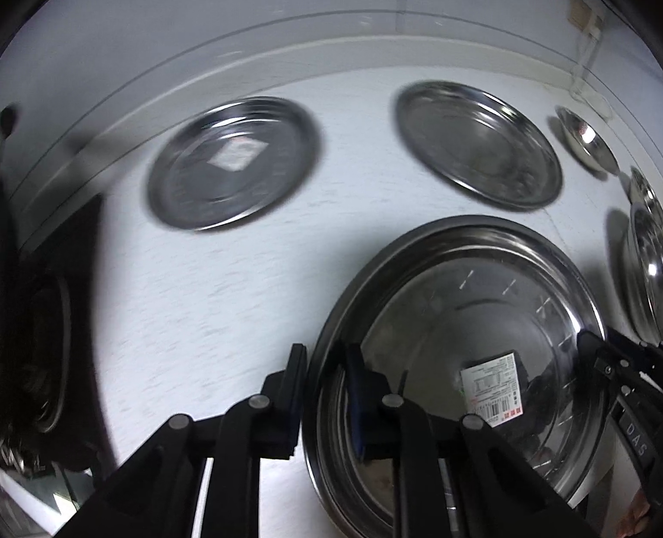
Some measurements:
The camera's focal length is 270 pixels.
If you stretched a string from point (439, 271) straight to point (518, 344), how long would it be?

approximately 7.8 cm

Of point (224, 121) and point (469, 431), which is a longer way from the camera?

point (224, 121)

How far off is point (187, 115) from whoever took this picture?

approximately 27.1 cm

Distance of point (149, 106) from the lens?

approximately 23.0 cm

Is point (181, 158) in excess of 10 cm from the lens?

yep

